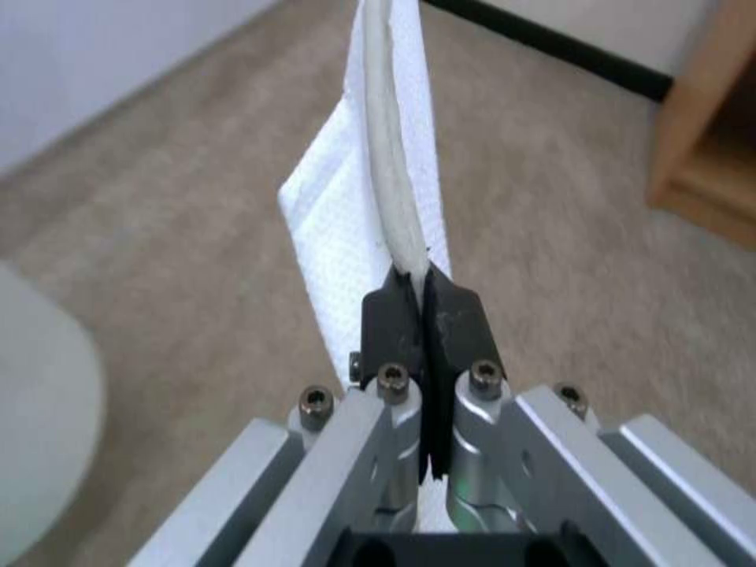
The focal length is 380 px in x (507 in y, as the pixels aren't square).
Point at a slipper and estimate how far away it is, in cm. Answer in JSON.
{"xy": [385, 158], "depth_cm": 12.5}
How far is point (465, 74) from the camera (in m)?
0.992
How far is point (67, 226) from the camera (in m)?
0.639
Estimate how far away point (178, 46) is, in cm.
83.8
